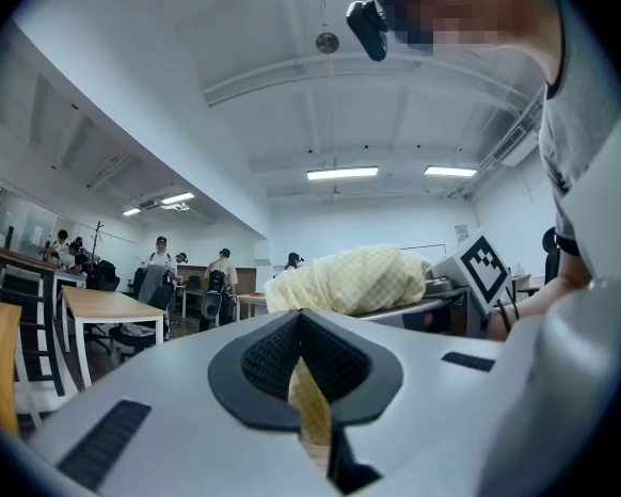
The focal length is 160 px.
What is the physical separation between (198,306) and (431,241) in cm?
565.3

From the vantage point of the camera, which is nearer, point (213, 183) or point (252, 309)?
point (213, 183)

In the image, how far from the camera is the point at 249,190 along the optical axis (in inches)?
105.25

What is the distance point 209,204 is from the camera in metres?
1.847

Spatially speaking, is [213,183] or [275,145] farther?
[275,145]

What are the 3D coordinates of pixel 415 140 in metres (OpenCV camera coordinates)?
(1.837, -1.808, 2.160)

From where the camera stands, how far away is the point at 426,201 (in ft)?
11.070

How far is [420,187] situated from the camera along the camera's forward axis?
3.086 metres

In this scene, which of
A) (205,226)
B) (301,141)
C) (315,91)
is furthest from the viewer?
(205,226)

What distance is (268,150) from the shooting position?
2441 millimetres

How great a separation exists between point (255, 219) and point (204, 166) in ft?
4.773

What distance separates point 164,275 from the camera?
139.4 cm

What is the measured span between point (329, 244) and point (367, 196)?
142.7 centimetres

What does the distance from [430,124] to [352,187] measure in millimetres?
1883

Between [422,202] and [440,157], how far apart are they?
117.6 cm

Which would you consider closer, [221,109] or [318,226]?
[221,109]

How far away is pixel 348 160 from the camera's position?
2.632m

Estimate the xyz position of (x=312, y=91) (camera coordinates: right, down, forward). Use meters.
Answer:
(0.055, -1.953, 1.485)

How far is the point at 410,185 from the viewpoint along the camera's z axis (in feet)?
10.273

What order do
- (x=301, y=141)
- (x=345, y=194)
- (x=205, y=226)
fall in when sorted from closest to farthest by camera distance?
(x=301, y=141) < (x=345, y=194) < (x=205, y=226)

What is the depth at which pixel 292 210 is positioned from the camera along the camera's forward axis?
371.1 centimetres

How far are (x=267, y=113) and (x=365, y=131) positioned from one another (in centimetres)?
151.5

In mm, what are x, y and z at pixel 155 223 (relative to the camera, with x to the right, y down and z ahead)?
(-5378, -782, 4147)
